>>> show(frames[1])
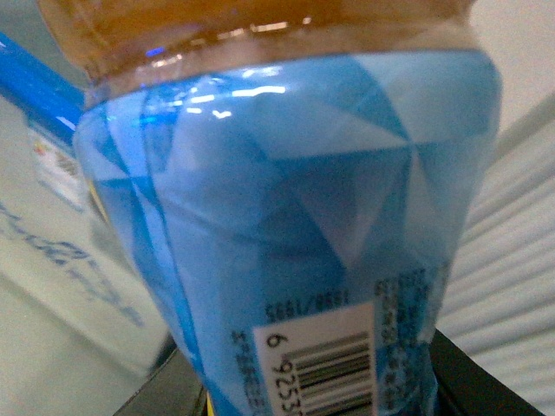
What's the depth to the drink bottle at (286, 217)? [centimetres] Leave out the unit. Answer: 7.0
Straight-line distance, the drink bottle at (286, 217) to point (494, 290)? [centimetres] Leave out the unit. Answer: 51.1
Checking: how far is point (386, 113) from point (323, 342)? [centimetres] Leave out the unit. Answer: 5.5
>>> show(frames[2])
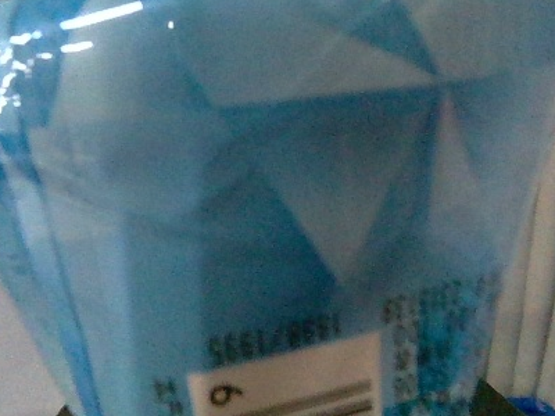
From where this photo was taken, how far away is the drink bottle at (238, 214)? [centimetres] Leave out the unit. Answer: 5.8
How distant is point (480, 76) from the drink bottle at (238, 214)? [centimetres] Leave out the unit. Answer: 3.4
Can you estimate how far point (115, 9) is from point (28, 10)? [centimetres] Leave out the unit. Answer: 2.1
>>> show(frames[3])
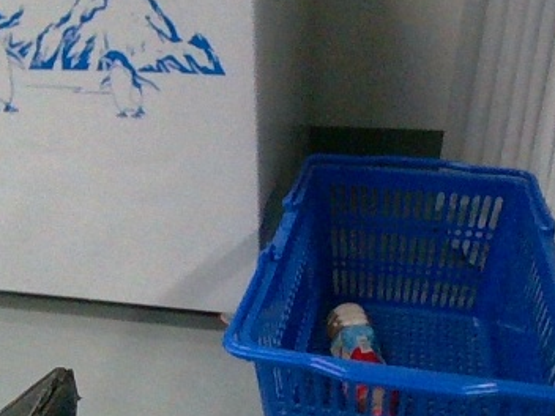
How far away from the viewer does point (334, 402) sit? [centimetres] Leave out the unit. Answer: 60.7
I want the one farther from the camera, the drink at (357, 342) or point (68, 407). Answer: drink at (357, 342)
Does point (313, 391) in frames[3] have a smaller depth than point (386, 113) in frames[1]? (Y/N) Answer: N
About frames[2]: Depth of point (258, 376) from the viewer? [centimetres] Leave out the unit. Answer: 6.0
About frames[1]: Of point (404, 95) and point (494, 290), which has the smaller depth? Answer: point (404, 95)
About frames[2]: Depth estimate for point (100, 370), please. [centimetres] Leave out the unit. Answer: 6.3
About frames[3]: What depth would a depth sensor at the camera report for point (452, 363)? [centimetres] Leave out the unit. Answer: 86.0
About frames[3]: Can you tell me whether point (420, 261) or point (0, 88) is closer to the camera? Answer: point (0, 88)
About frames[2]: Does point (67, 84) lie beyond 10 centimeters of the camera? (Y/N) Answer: N
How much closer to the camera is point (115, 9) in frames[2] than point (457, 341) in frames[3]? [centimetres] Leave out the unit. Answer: 83.7
